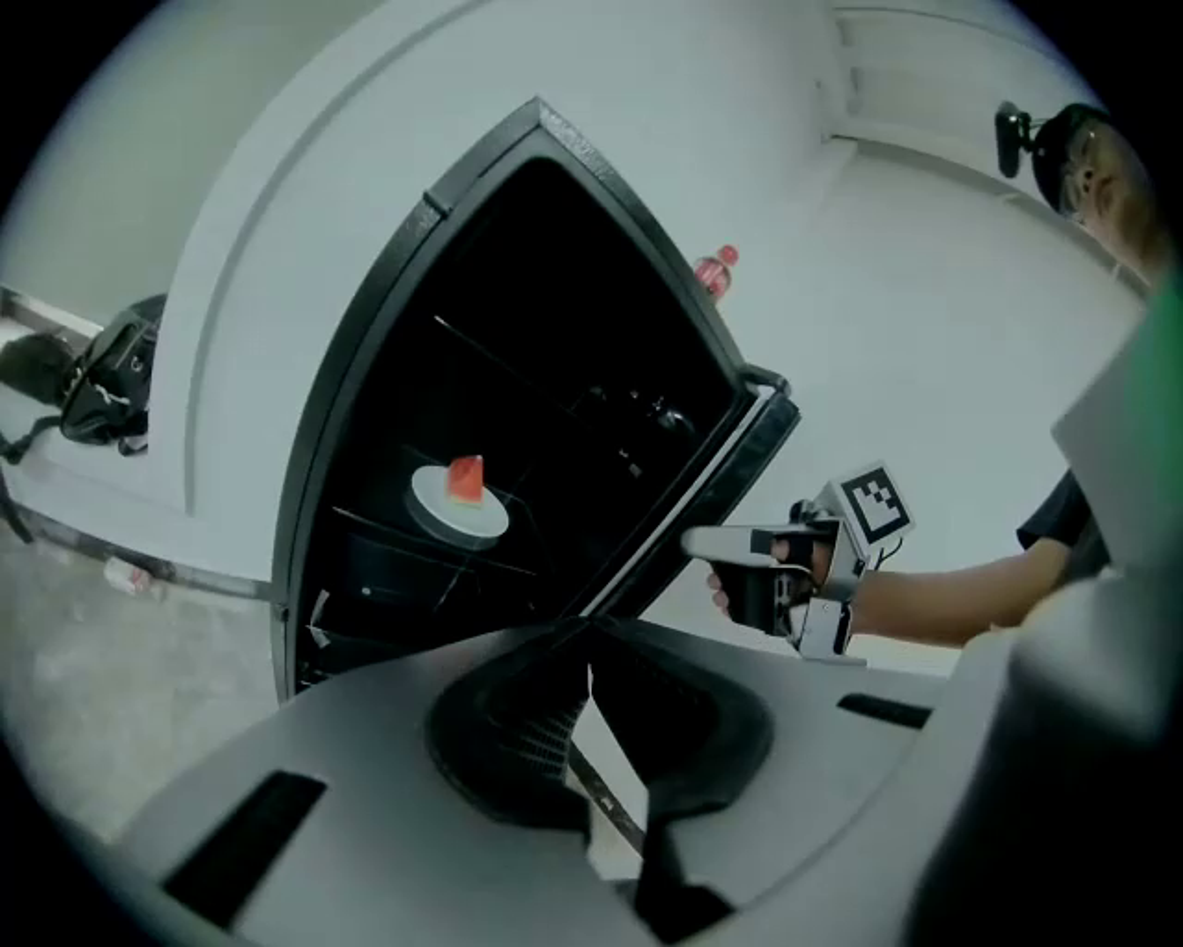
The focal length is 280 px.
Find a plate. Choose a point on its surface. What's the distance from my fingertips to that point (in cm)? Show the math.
Where the fingertips would meet: at (610, 605), depth ~ 11.0 cm
Plate: at (440, 505), depth ~ 34.5 cm
Ahead = object depth - fingertip depth = 34.5 - 11.0 = 23.5 cm
Right of the fingertips ~ -20.8 cm
Down from the fingertips ~ -1.5 cm
Straight-line distance = sqrt(ahead**2 + right**2 + down**2) = sqrt(23.5**2 + (-20.8)**2 + (-1.5)**2) = 31.4 cm
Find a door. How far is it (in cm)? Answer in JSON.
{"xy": [712, 463], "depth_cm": 32.9}
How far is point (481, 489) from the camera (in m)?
0.408
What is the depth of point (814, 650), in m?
0.175
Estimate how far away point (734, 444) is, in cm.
31.6
